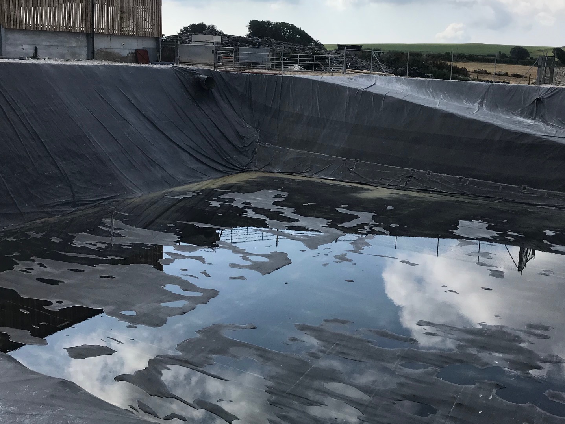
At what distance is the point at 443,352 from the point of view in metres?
6.79

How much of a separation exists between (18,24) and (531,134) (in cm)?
1601

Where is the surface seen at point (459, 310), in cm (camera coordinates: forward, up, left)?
(796, -129, -234)

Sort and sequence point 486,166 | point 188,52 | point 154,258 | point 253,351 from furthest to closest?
point 188,52 → point 486,166 → point 154,258 → point 253,351

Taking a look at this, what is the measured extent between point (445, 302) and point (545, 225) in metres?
5.27

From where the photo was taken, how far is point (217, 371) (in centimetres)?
628

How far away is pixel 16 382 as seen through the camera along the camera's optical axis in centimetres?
520

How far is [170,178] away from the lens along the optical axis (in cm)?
1522

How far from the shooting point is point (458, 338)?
713 cm

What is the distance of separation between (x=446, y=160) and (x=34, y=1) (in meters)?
14.3

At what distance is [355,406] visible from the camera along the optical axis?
568 cm

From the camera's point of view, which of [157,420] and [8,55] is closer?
[157,420]

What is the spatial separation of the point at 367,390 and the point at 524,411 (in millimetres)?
1470

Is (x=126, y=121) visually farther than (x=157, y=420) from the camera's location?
Yes

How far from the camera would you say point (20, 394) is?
501 centimetres

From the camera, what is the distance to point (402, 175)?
1611 centimetres

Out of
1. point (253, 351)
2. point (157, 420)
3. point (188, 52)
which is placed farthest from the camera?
point (188, 52)

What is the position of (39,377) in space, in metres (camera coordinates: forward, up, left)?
(5.43, -1.44, 2.12)

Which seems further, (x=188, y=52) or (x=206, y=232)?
(x=188, y=52)

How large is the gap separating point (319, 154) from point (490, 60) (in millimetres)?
22149

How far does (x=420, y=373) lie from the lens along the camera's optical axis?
6306mm

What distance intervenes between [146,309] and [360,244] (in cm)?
436

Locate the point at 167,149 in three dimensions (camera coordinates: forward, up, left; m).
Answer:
(15.86, 1.66, 3.01)
